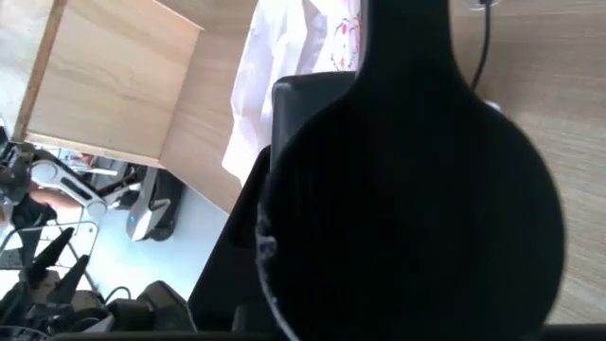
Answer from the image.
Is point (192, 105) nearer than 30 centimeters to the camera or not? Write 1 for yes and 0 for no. 0
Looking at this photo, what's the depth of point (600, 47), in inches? 10.8 inches
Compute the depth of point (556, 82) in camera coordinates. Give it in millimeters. 288 millimeters
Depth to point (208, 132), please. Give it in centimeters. 60.2 centimeters
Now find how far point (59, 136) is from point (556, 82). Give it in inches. 30.4 inches
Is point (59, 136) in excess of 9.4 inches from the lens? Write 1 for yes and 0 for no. 1
